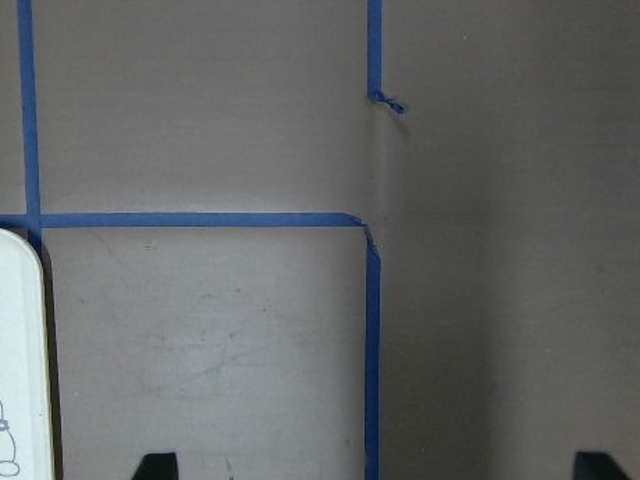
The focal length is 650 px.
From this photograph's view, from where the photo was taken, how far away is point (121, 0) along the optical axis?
442 millimetres

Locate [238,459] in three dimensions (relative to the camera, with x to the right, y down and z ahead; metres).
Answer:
(-0.060, 0.161, 0.475)

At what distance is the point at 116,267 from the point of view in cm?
46.2

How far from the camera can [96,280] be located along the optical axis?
46.4 centimetres

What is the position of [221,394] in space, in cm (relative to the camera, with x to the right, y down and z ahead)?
(-7.1, 11.2, 47.0)

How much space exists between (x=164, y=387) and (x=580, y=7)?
394mm

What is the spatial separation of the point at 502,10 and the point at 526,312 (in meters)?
0.210

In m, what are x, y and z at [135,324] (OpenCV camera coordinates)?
(-0.132, 0.061, 0.466)

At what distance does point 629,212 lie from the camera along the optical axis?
1.469 ft

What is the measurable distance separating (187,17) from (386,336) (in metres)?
0.262

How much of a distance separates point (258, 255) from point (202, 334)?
7.0cm

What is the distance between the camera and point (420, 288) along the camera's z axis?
0.458 meters

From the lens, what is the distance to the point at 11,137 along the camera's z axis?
1.490 ft

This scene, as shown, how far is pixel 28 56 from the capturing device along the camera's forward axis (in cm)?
44.8

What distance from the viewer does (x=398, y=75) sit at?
44.2cm

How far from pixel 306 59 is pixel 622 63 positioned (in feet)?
0.710

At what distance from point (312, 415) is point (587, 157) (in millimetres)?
267

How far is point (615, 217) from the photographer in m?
0.449
